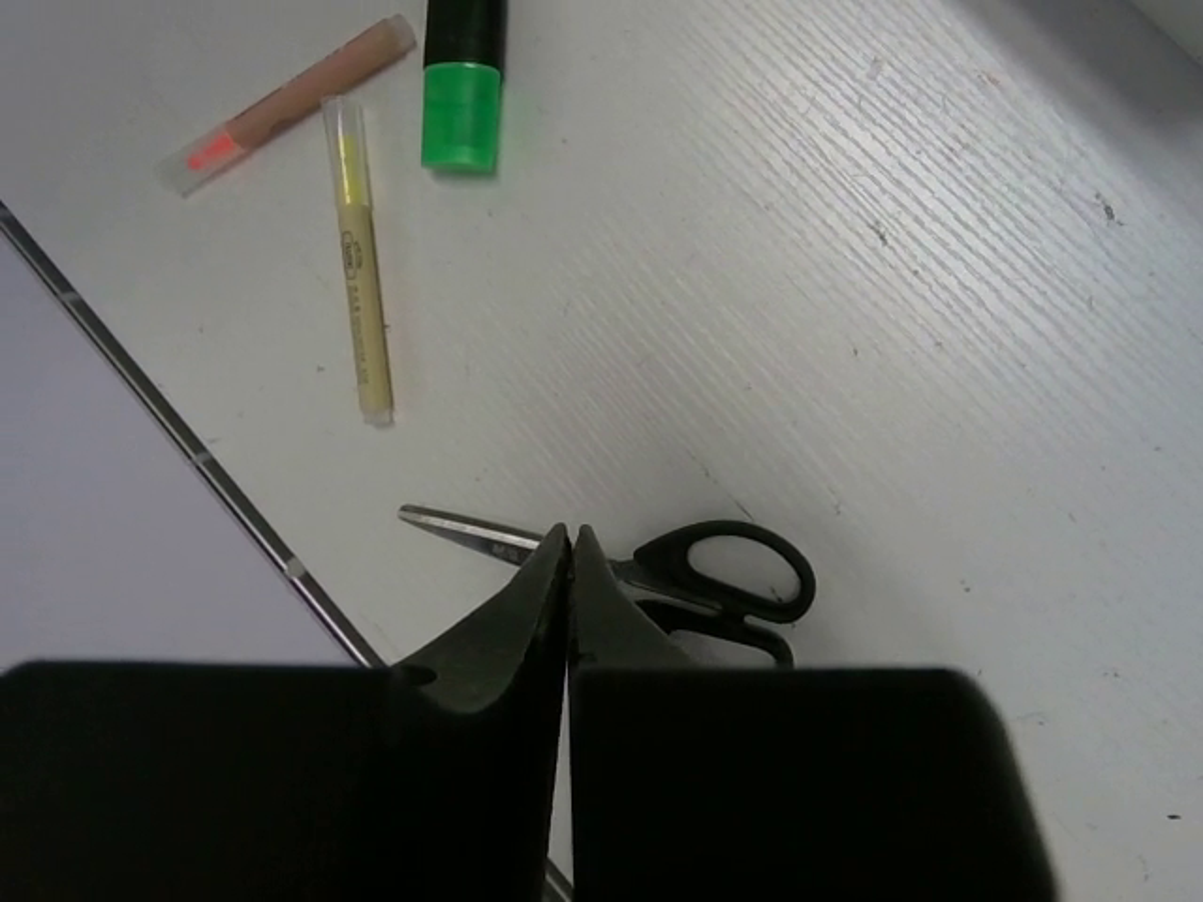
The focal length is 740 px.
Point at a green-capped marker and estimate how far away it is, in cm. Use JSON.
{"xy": [470, 76], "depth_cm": 24.1}
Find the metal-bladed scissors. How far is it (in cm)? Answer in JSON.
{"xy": [662, 572], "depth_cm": 25.9}
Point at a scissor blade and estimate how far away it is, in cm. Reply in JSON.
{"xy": [508, 544], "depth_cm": 27.7}
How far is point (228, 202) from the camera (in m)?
0.29
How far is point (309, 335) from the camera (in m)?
0.29
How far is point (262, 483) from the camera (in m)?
0.31
